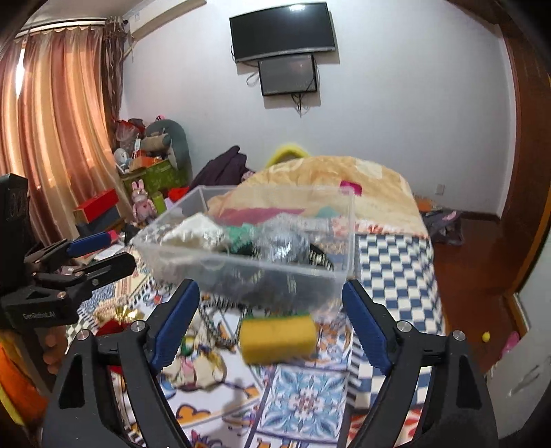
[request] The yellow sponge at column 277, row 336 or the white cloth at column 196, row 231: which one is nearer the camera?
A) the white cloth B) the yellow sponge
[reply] B
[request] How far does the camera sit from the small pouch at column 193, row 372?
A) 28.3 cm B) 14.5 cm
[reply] B
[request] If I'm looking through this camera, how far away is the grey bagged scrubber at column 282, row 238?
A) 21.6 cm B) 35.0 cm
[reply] A
